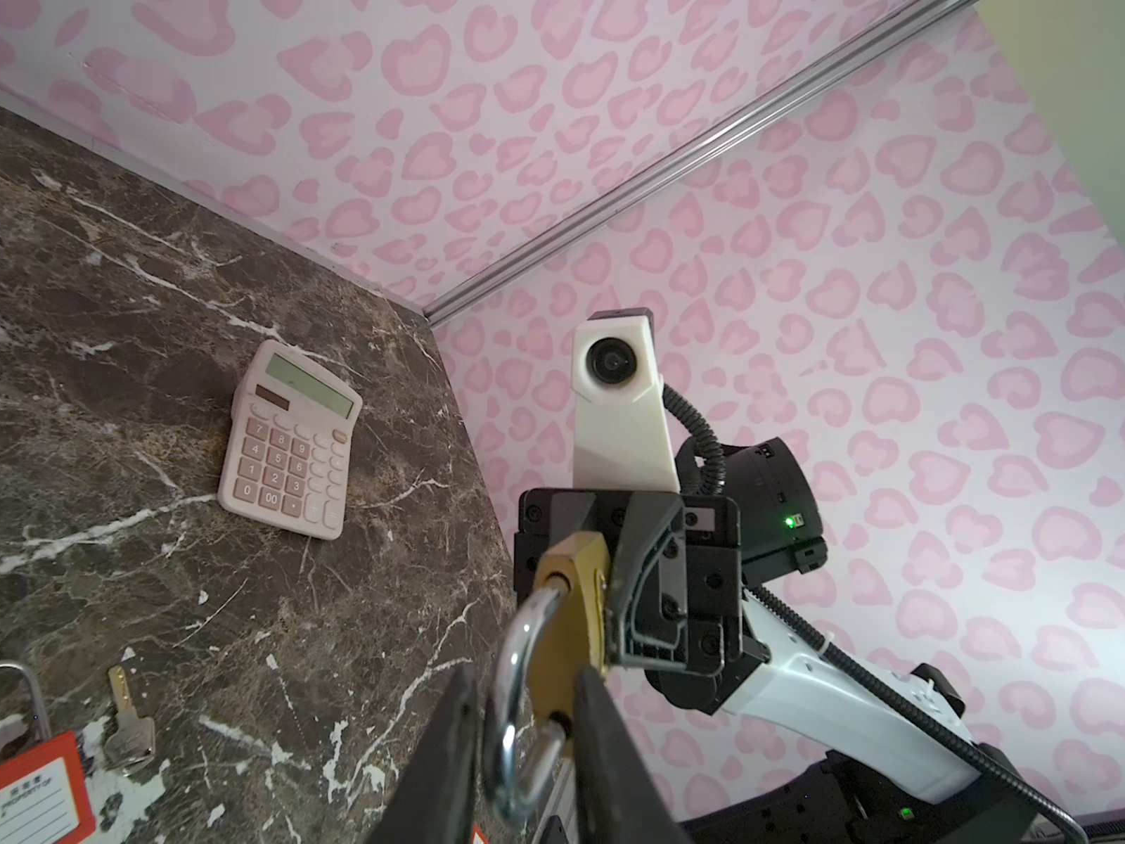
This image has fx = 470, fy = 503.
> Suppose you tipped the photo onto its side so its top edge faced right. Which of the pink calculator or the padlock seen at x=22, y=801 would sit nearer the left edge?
the padlock
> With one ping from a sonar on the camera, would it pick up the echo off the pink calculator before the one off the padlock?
no
